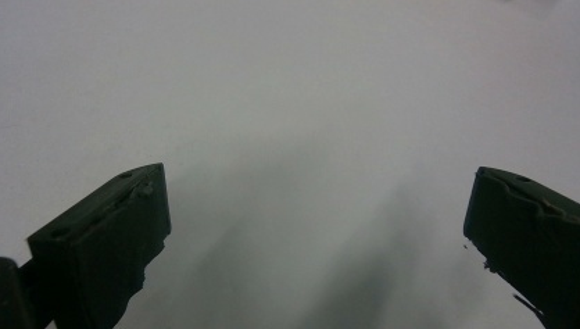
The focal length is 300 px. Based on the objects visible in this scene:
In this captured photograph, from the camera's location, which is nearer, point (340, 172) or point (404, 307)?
point (404, 307)

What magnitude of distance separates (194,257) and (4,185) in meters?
0.084

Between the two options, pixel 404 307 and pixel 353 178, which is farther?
pixel 353 178

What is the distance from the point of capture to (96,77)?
0.153m

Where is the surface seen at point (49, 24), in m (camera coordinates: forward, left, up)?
(0.169, 0.136, 0.079)

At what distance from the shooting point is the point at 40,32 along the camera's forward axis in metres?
0.165

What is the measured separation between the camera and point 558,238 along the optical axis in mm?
62

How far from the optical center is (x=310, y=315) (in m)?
0.107

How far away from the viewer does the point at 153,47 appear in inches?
6.57

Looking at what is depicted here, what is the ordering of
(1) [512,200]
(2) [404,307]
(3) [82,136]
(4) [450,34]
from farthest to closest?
(4) [450,34] → (3) [82,136] → (2) [404,307] → (1) [512,200]

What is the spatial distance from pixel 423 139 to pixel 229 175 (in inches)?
3.84

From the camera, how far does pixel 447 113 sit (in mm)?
162

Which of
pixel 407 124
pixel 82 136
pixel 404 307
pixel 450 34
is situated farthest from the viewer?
pixel 450 34

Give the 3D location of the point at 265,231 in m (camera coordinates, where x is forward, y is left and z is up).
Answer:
(0.121, 0.010, -0.027)

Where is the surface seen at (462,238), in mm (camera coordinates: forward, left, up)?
(127, -73, -31)

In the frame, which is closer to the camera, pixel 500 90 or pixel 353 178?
pixel 353 178

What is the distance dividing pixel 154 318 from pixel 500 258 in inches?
4.20

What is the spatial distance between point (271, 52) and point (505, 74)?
143 millimetres

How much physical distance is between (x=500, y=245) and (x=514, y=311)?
62mm

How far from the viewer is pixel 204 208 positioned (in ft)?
0.403

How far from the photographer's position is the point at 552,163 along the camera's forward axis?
0.152 meters

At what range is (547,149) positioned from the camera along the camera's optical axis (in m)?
0.157

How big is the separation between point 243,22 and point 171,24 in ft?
0.140
